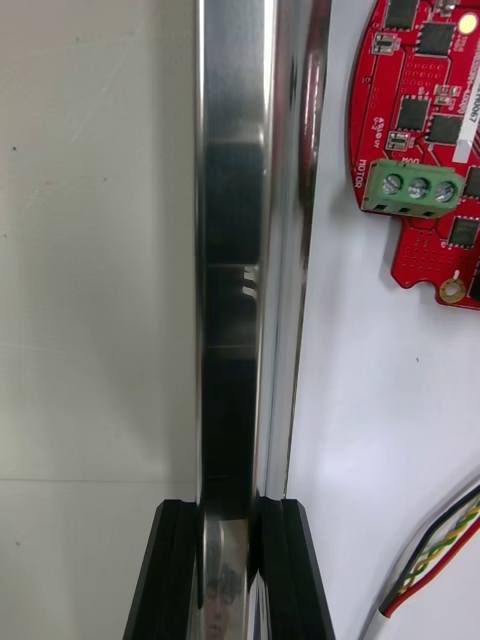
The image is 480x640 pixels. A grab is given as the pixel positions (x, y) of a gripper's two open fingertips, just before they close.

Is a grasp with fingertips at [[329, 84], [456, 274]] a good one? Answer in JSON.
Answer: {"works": true}

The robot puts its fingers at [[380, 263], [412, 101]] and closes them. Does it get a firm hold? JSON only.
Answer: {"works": true}

